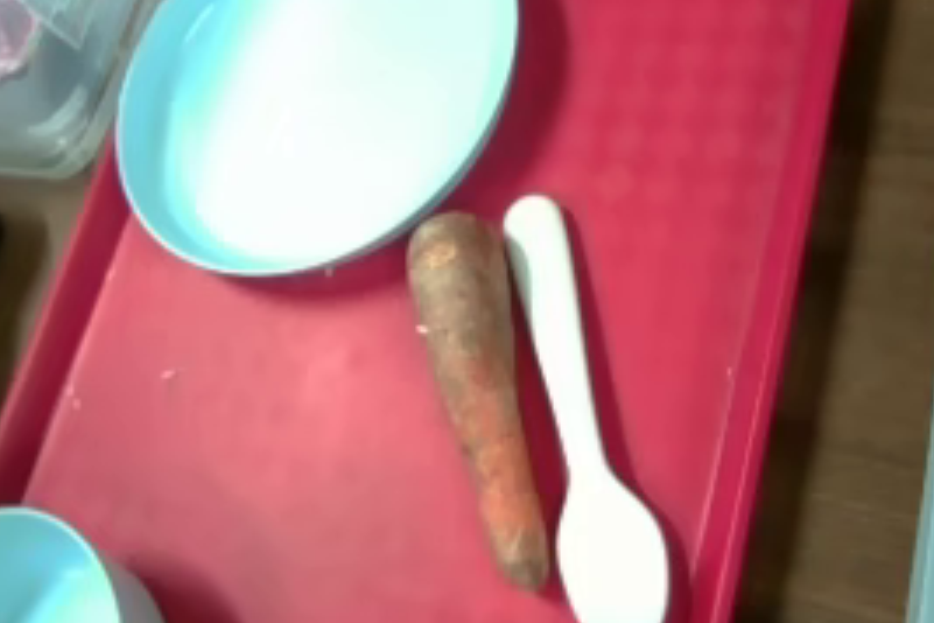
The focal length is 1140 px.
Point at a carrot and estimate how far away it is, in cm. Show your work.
Position in the image: (456, 260)
Edge pixels: (448, 213), (509, 579)
Size in pixels = √((509 - 448)² + (579 - 213)²) = 371 px
True size ≈ 12.1 cm
Depth = focal length · true size / size in pixels = 1140 · 12.1 / 371 = 37.2 cm
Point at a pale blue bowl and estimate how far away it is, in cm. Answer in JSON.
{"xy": [12, 596], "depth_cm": 42.5}
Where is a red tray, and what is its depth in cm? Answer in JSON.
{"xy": [222, 421], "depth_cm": 43.7}
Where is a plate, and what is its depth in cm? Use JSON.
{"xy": [323, 64], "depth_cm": 48.3}
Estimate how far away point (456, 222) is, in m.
0.391
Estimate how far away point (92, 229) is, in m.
0.493
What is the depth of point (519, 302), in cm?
39.8
